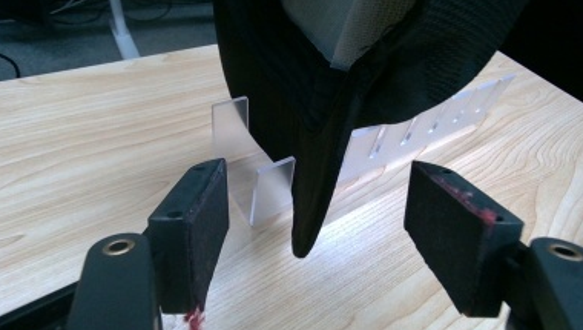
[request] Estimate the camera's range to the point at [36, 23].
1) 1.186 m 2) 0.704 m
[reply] 1
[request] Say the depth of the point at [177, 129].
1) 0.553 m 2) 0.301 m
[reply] 2
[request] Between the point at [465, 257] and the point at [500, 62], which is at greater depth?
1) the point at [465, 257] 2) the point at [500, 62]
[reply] 2
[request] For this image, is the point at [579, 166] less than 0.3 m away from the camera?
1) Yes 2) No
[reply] 2
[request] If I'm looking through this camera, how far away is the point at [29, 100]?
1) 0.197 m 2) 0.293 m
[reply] 2
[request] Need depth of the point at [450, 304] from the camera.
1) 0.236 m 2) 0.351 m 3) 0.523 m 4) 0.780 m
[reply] 1
